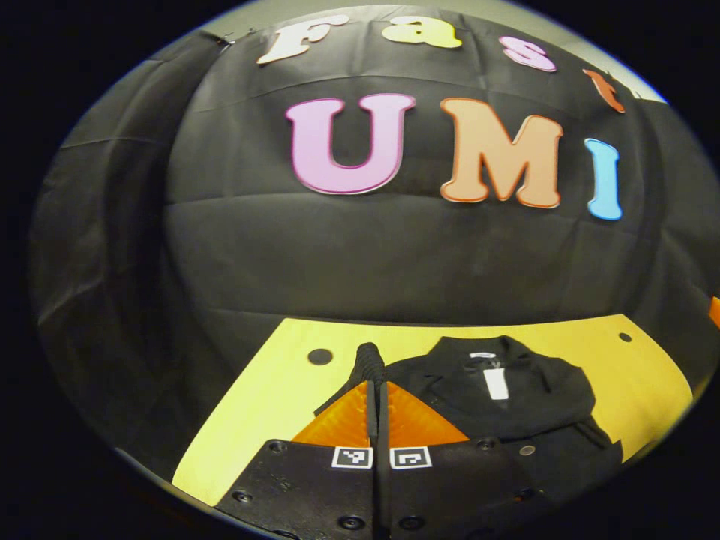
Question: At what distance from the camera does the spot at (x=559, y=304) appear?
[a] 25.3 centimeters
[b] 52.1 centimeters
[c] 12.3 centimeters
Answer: b

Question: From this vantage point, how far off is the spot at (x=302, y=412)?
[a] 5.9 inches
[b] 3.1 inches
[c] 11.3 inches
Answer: c

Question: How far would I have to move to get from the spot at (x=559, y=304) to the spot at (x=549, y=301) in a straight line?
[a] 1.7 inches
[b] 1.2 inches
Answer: a

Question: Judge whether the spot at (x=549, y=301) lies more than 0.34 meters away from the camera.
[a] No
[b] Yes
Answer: b

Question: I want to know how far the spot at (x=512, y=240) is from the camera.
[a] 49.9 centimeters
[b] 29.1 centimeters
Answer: a

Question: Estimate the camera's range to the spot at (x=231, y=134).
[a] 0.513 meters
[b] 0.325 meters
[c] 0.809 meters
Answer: a

